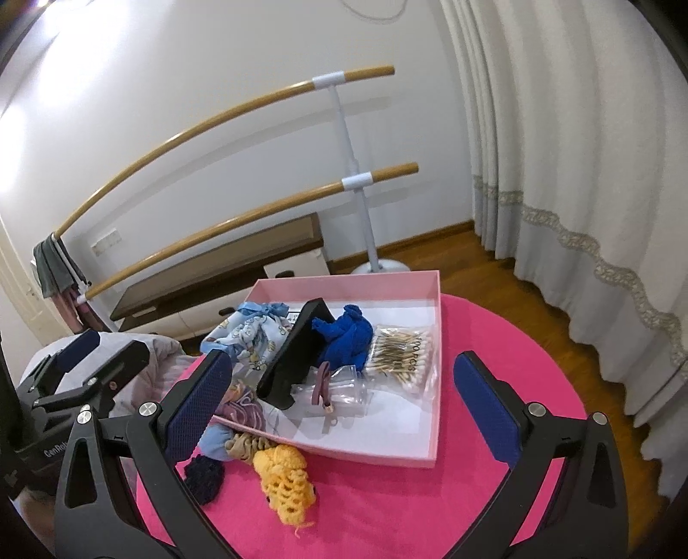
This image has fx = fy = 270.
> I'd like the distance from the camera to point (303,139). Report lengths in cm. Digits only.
123.3
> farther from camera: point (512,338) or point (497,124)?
point (497,124)
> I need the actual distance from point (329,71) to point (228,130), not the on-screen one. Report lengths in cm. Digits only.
58.9
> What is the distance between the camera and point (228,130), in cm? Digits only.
112.1
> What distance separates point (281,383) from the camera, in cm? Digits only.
25.7
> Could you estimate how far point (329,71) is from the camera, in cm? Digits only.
103.3
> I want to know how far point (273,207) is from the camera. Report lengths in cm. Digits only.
110.9
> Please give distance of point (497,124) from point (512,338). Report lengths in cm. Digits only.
109.9
